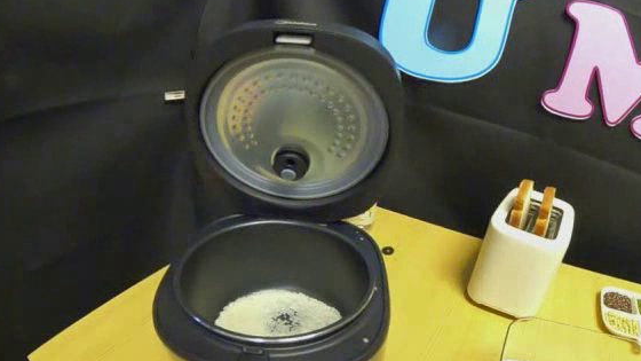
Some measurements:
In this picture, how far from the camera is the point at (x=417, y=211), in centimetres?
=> Close to 84.7cm.
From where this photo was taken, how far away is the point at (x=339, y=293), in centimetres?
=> The camera is 42.6cm from the point at (x=339, y=293).
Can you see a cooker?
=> yes
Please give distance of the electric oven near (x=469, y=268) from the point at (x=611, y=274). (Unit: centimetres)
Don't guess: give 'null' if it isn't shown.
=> null
